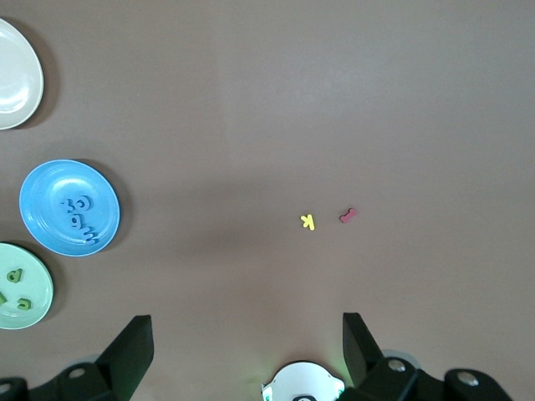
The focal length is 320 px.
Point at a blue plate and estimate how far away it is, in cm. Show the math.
Position in the image: (68, 202)
Edge pixels: (20, 208), (119, 208)
Size in the image = 119 - 20 = 99 px
Actual size: about 19.3 cm
Depth = focal length * actual size / size in the image = 320 * 19.3 / 99 = 62.4 cm
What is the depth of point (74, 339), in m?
0.735
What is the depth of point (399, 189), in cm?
64.1
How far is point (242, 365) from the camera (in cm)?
74.2
